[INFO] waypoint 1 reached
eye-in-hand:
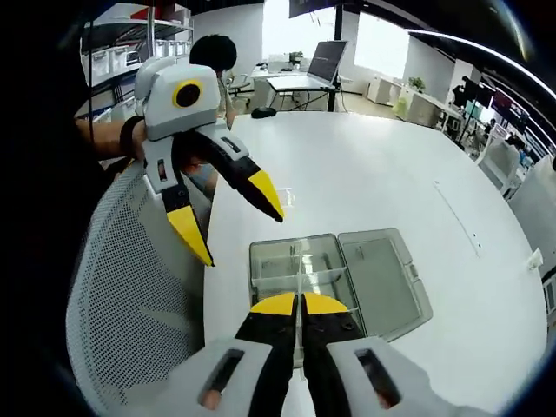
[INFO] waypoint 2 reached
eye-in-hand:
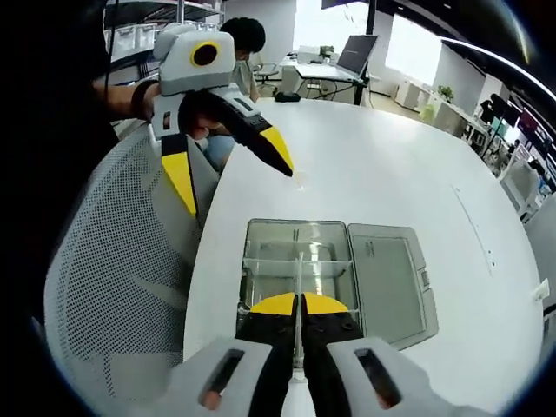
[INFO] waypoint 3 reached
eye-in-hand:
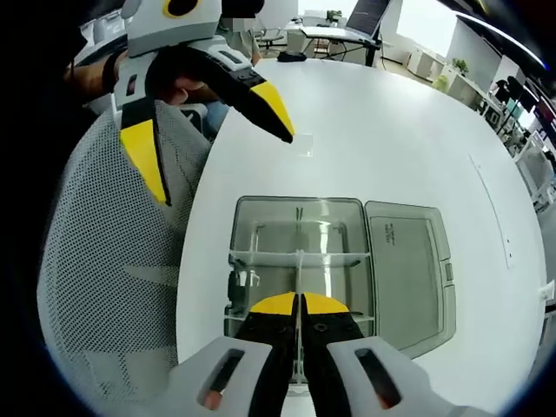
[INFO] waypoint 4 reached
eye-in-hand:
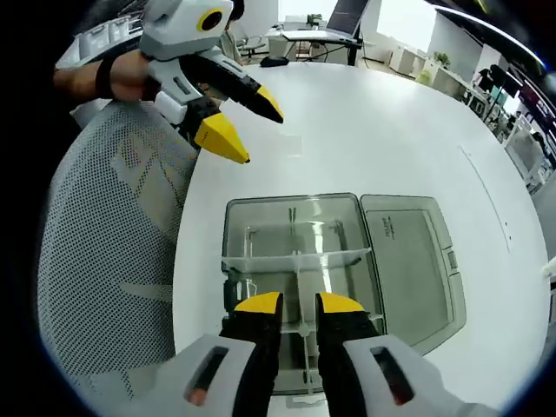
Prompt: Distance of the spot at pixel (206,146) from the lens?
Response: The z-distance from the camera to the spot at pixel (206,146) is 12.9 centimetres.

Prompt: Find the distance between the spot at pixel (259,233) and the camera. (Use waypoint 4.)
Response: Seen from the camera, the spot at pixel (259,233) lies at a depth of 19.1 centimetres.

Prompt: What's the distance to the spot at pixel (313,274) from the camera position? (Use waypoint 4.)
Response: The camera depth at the spot at pixel (313,274) is 17.0 centimetres.

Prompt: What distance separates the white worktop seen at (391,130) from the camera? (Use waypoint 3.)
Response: The z-distance from the camera to the white worktop seen at (391,130) is 29.3 centimetres.

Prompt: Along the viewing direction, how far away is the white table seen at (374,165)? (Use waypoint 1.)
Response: The camera is separated from the white table seen at (374,165) by 45.0 centimetres.

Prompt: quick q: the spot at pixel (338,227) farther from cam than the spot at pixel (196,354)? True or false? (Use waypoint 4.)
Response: true

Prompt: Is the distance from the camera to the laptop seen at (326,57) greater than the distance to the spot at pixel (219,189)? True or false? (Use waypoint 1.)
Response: true

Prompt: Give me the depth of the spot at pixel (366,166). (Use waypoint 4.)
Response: In camera coordinates, the spot at pixel (366,166) has a depth of 24.0 centimetres.

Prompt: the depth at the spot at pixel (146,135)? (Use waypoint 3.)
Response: The spot at pixel (146,135) sits 6.3 centimetres from the camera.

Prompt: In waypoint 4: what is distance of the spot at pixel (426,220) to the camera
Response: Relative to the camera, the spot at pixel (426,220) sits at a depth of 18.0 centimetres.

